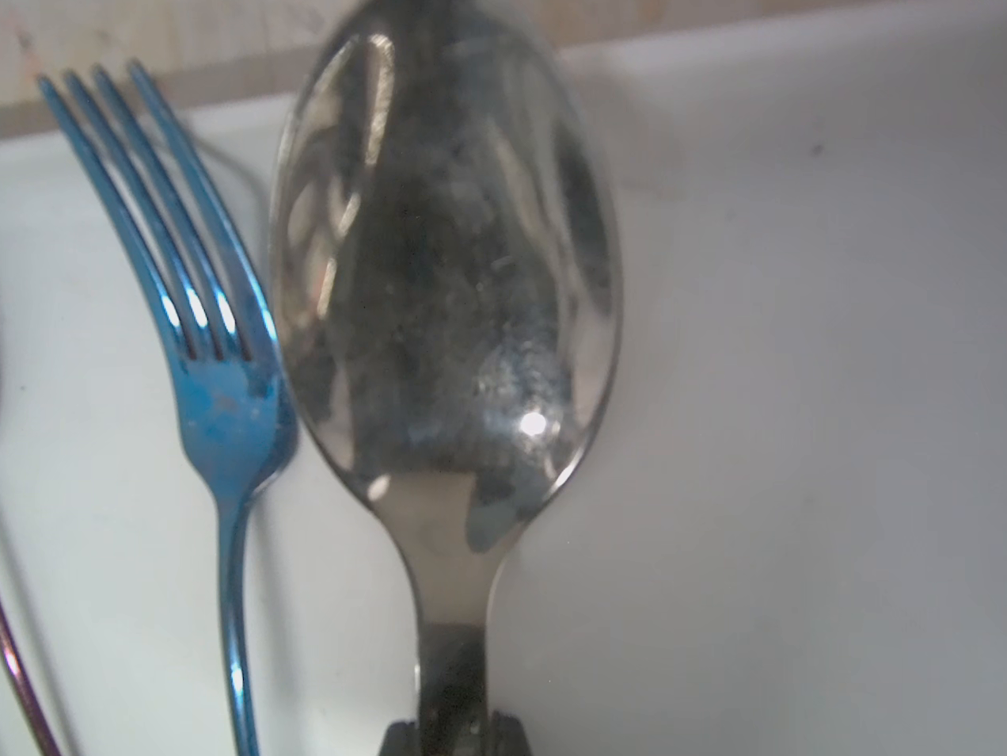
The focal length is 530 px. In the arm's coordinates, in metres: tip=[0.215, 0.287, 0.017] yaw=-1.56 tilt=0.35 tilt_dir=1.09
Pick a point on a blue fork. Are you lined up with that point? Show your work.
Blue fork: pixel (230, 409)
Where the gripper would land: (491, 718)
Gap right in the picture ≈ -0.044 m
Gap up in the picture ≈ 0.050 m
Picture right, in the arm's axes = (cos(yaw), sin(yaw)) = (cos(-1.56), sin(-1.56)) = (0.011, -1.000)
Picture up, in the arm's axes = (-sin(yaw), cos(yaw)) = (1.000, 0.011)
Move = gap right × picture right + gap up × picture up = -0.044 × (0.011, -1.000) + 0.050 × (1.000, 0.011) = (0.050, 0.045) m
Goal = tip + move = (0.215, 0.287) + (0.050, 0.045) = (0.265, 0.332) m
Distance to move = √(0.050² + 0.045²) = 0.067 m
Lined up (within 0.02 m)? 0.067 ≥ 0.02, so no
